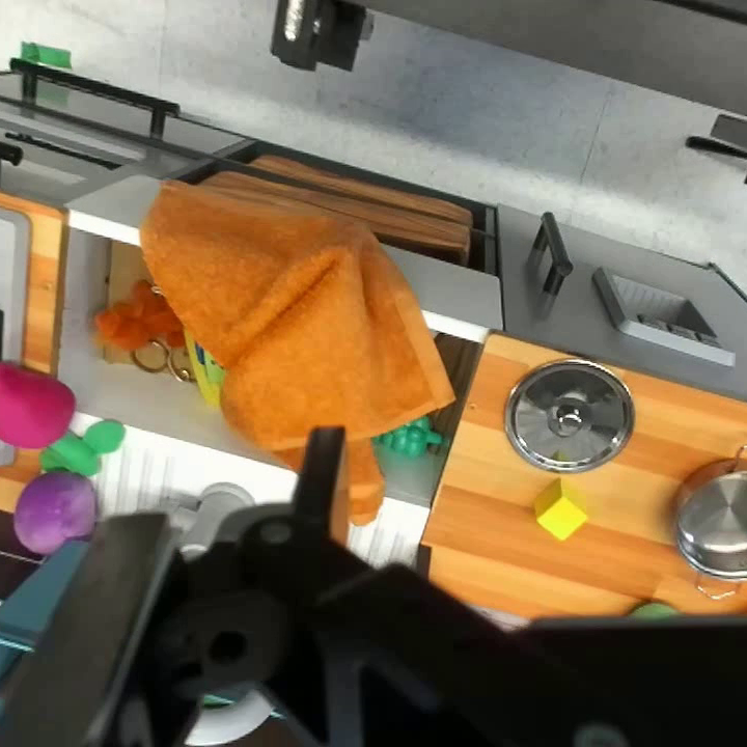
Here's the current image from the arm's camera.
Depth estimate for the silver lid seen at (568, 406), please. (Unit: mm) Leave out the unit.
583
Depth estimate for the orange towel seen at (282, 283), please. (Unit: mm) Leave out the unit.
553
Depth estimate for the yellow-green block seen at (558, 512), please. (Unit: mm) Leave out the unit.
597
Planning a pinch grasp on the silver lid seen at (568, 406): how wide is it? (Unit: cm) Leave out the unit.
9.9
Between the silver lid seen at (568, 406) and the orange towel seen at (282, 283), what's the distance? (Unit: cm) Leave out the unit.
23.3
